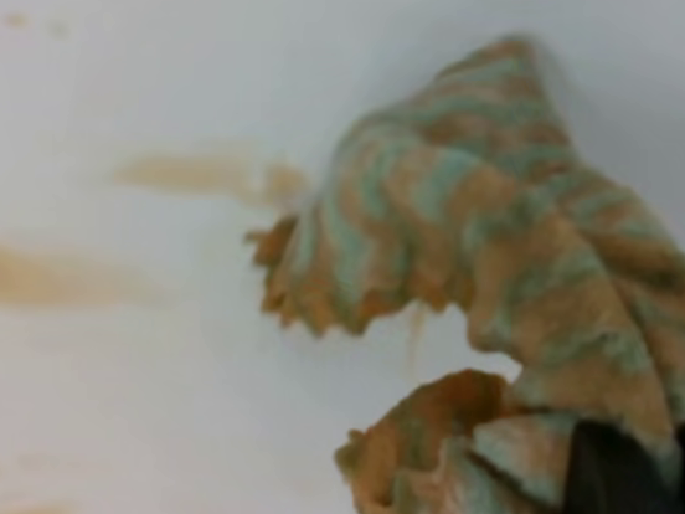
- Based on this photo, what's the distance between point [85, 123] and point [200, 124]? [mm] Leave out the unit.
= 27
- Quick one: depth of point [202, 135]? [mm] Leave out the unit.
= 181
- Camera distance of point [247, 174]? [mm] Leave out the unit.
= 183
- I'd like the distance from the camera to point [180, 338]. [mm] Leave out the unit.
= 191
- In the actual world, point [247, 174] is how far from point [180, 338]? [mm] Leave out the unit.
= 45
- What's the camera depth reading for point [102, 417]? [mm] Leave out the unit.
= 194
